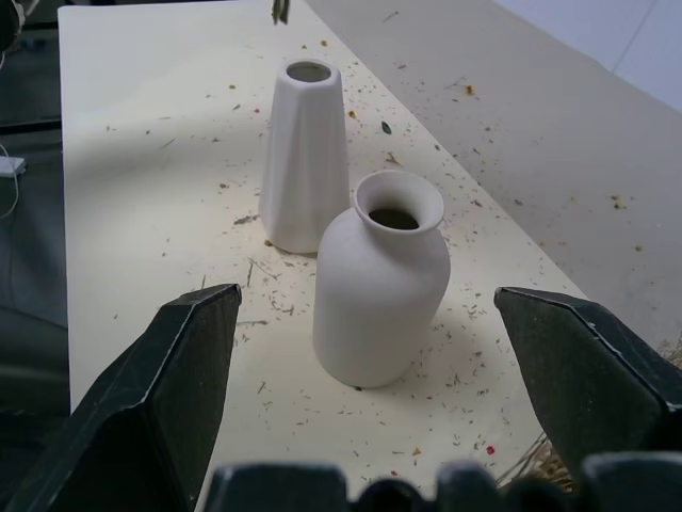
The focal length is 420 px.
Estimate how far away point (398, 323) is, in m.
0.223
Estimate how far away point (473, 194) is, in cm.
43.8
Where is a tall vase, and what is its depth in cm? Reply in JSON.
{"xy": [382, 256], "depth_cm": 20.6}
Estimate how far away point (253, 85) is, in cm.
54.0
